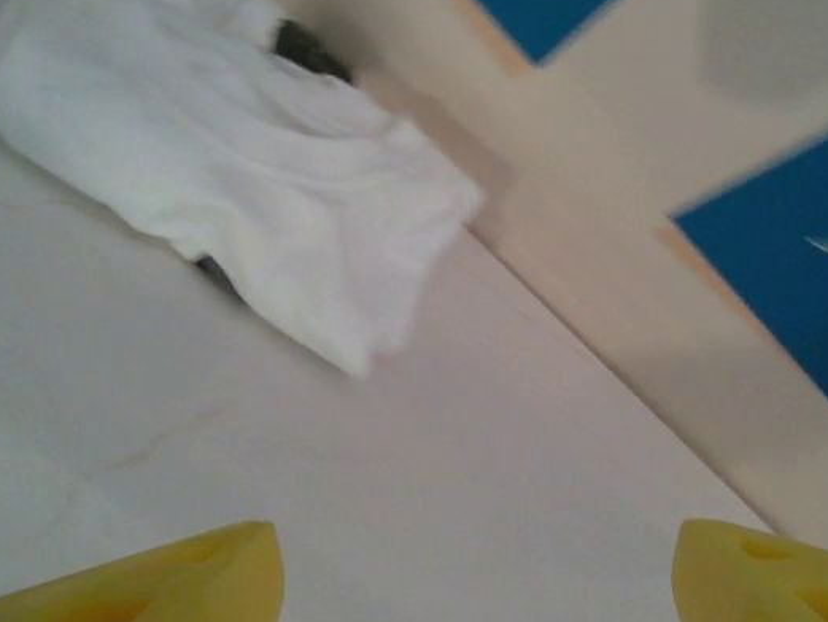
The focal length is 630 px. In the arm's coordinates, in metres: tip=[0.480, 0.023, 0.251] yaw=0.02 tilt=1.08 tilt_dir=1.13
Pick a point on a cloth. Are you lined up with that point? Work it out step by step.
Cloth: pixel (134, 80)
Spot straight below the gripper: (124, 601)
Gap right in the image ≈ -0.055 m
Gap up in the image ≈ 0.214 m
Image right, in the arm's axes = (cos(yaw), sin(yaw)) = (cos(0.02), sin(0.02)) = (1.000, 0.020)
Image up, in the arm's axes = (-sin(yaw), cos(yaw)) = (-0.020, 1.000)
Move = gap right × image right + gap up × image up = -0.055 × (1.000, 0.020) + 0.214 × (-0.020, 1.000) = (-0.059, 0.213) m
Goal = tip + move = (0.480, 0.023) + (-0.059, 0.213) = (0.421, 0.236) m
Distance to move = √((-0.059)² + 0.213²) = 0.221 m
Lined up (within 0.02 m)? 0.221 ≥ 0.02, so no
